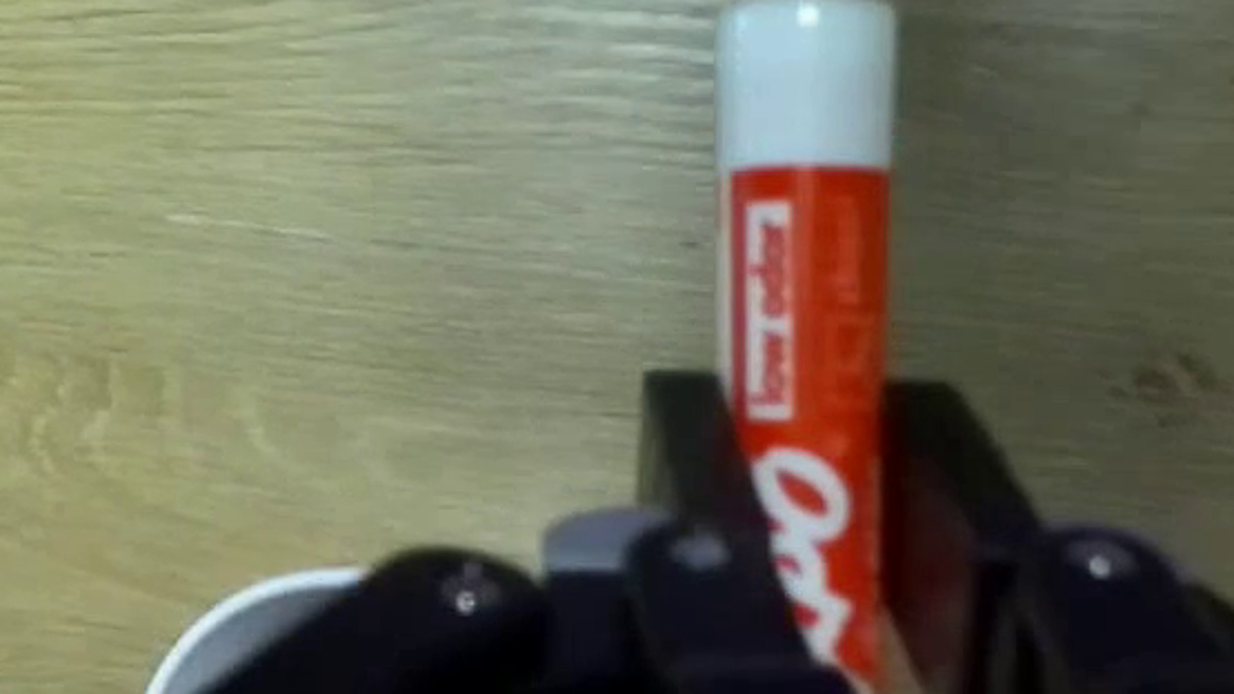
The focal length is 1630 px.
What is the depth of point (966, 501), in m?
0.144
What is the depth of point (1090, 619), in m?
0.122
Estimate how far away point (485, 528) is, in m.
0.409
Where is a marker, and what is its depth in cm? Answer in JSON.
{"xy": [810, 265], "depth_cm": 16.5}
